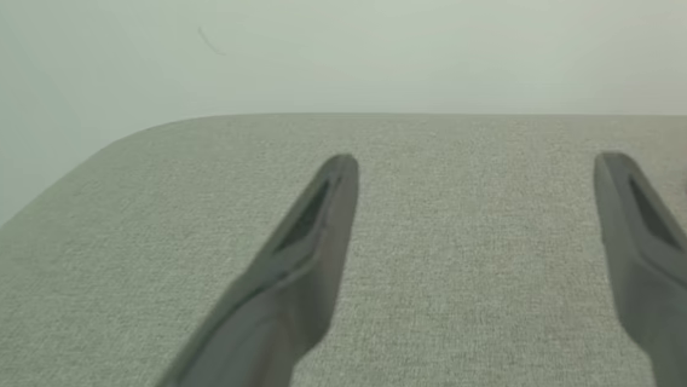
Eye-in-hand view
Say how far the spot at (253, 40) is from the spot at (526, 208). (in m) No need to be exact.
0.44 m
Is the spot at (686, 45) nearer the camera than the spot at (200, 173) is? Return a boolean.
false
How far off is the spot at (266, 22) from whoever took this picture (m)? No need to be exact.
0.68 m
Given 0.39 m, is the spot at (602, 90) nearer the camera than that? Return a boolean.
false
